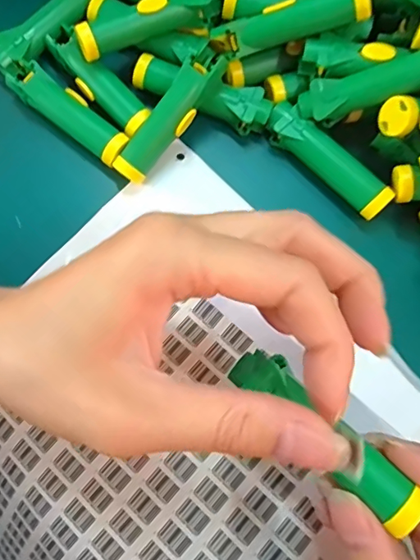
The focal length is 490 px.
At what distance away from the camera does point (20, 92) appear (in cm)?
26.9

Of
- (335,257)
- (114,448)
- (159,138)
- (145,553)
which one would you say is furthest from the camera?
(159,138)

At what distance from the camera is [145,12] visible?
0.850 feet

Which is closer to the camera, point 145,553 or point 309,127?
point 145,553

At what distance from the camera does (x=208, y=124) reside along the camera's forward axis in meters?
0.287

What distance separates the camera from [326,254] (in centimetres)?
17.1

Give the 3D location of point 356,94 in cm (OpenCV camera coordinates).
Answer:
(7.6, -9.7, 26.0)

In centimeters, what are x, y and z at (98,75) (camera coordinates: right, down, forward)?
(-6.4, -11.8, 27.4)

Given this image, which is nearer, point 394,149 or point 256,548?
point 256,548

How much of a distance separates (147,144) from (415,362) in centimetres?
19.8

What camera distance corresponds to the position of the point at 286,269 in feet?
0.488

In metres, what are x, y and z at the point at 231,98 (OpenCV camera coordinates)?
(0.012, -0.101, 0.272)

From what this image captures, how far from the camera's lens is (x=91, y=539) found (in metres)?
0.239

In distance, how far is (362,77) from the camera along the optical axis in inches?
10.14

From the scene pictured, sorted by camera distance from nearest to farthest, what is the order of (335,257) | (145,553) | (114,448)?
(114,448) → (335,257) → (145,553)

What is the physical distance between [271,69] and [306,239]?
0.156 metres

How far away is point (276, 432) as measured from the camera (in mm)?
145

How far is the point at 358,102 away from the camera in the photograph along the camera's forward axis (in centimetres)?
26.2

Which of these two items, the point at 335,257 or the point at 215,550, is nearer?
the point at 335,257

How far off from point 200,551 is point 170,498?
0.088 feet

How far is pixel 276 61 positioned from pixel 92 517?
26.5 centimetres

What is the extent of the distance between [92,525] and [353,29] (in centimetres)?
29.0
